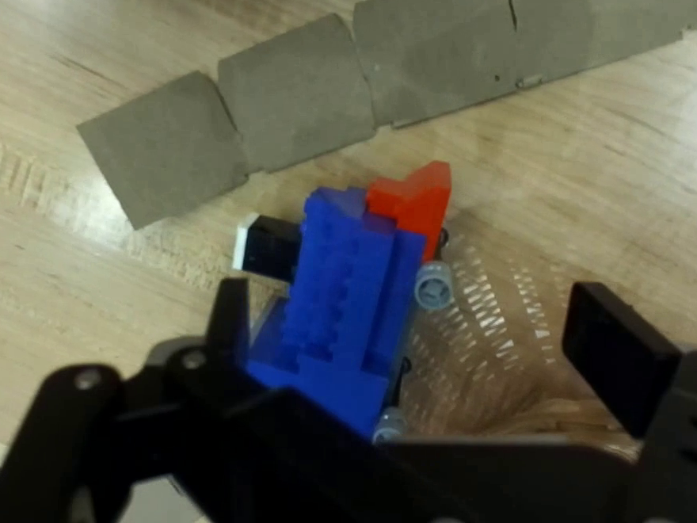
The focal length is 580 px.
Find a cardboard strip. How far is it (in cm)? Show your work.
Location: (295, 89)
Endpoints: (232, 116), (360, 72)
Apparent span = sqrt((360 - 232)^2 + (116 - 72)^2) = 135 px
Physical span ≈ 4.9 cm
Depth = focal length * physical span / apparent span = 580 * 4.9 / 135 = 21.1 cm
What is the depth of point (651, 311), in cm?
22.1
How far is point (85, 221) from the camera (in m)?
0.242
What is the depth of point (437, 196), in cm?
17.2
